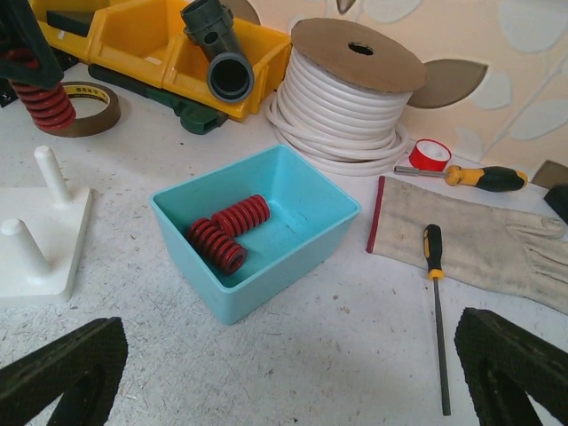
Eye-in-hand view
[INFO] the point at (484,324) depth from viewpoint (centimetres): 8.1
[INFO] farther from viewpoint the point at (475,386) vs the point at (241,240): point at (241,240)
[INFO] the point at (422,167) depth from viewpoint (centimetres): 46.7
[INFO] camera range to the point at (445,273) (centimetres): 34.2
[INFO] closest between the point at (224,370) and the point at (429,193): point at (224,370)
